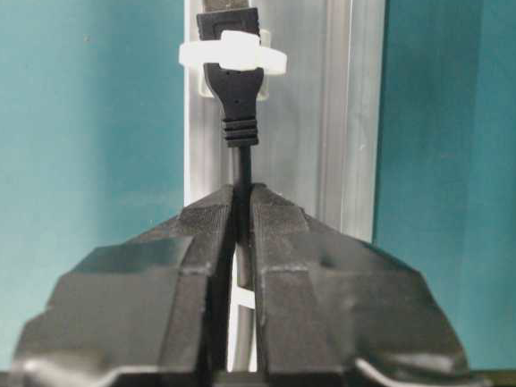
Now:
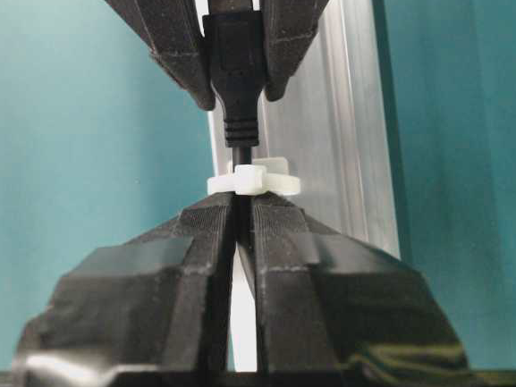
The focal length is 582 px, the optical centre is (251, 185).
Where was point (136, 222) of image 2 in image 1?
[86, 86]
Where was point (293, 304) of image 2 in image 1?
on the gripper
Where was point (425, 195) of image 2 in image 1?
[408, 96]
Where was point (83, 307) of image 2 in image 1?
on the gripper
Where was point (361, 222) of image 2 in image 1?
[344, 114]
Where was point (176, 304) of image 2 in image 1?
on the gripper
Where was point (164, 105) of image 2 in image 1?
out of view
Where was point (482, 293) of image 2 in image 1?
[447, 205]
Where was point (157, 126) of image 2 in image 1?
out of view
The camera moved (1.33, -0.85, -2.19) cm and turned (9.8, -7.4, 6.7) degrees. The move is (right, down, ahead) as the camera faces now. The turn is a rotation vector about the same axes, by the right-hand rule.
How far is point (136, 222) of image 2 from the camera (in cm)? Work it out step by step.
Same point in image 1: (86, 86)
Lens distortion: small
Without the rotation = (86, 86) rotated by (-9.8, 7.4, -6.7) degrees = (162, 203)
Parallax in x = 162 - 136 = 26 px
Pixels from centre = 162 - 251 = -89 px
Depth = (focal length × move right - pixels from centre × move ahead) / parallax = (582 × 1.33 - (-89) × (-2.19)) / 26 = (774.06 - 194.91) / 26 = 579.15 / 26 = 22.3 cm
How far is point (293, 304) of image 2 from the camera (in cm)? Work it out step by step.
Same point in image 1: it moves with the camera, so can't triangulate
Depth ≈ 8.0 cm
